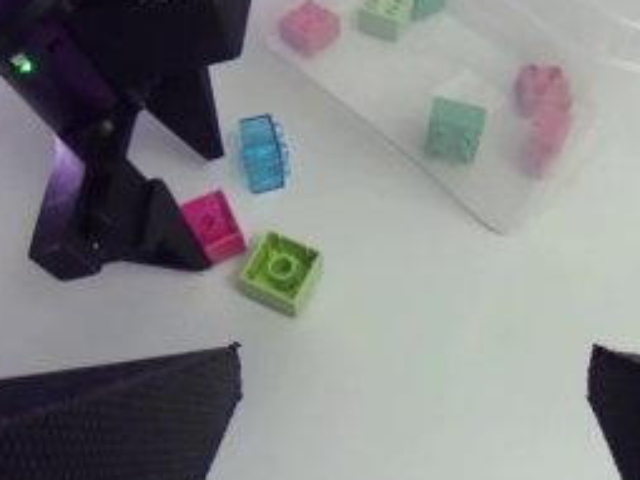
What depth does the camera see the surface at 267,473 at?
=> About 25.5 centimeters.
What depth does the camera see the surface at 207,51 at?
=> About 18.8 centimeters.
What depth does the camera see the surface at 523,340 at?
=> About 28.3 centimeters.
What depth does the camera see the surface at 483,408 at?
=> About 26.5 centimeters.
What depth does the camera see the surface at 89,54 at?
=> About 18.9 centimeters.
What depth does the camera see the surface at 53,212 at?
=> About 19.5 centimeters.
